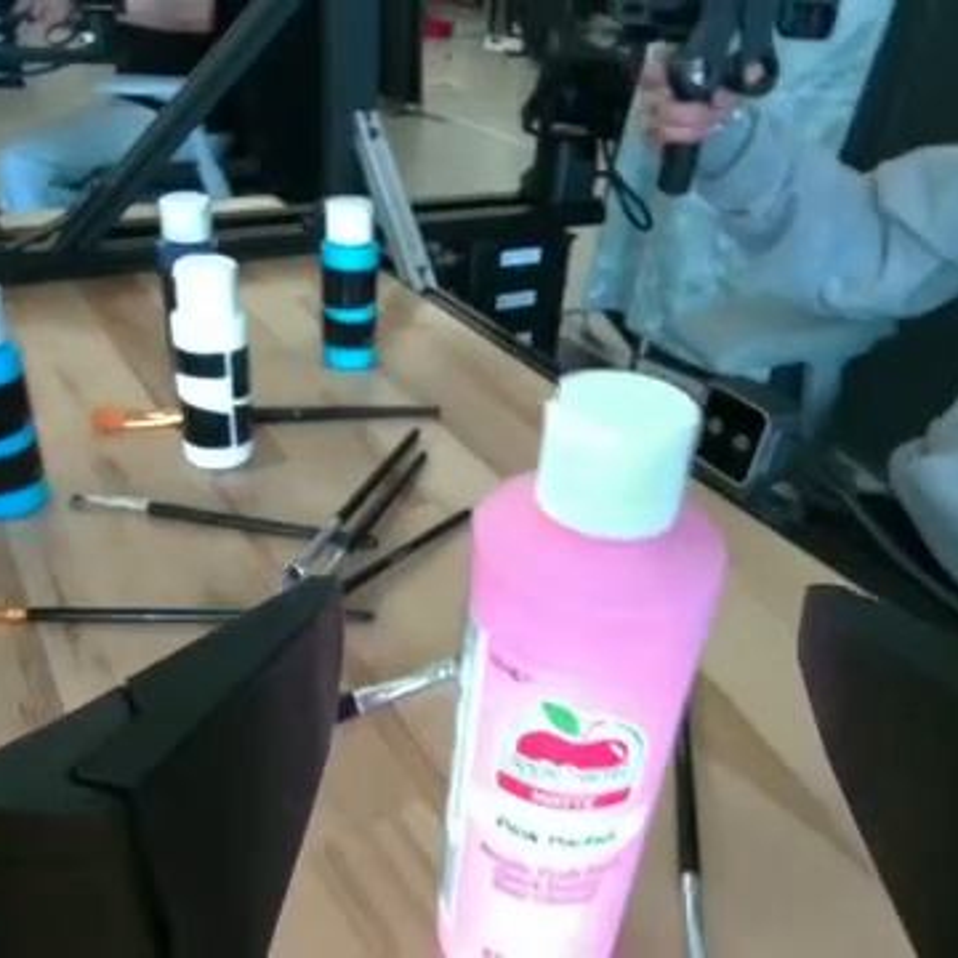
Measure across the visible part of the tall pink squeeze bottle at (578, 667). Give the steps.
Physical size: about 4.6 cm
Endpoints: (460, 656), (693, 679)
Size in the image = sqrt((693 - 460)^2 + (679 - 656)^2) = 234 px
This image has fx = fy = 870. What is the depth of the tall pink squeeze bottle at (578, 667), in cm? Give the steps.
Distance from the camera = focal length * physical size / size in the image = 870 * 4.6 / 234 = 17.1 cm
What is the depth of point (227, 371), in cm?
40.2
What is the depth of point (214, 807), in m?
0.07
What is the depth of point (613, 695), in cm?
15.9
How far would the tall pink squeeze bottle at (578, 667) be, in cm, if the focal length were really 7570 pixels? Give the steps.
Distance from the camera = focal length * physical size / size in the image = 7570 * 4.6 / 234 = 148.8 cm
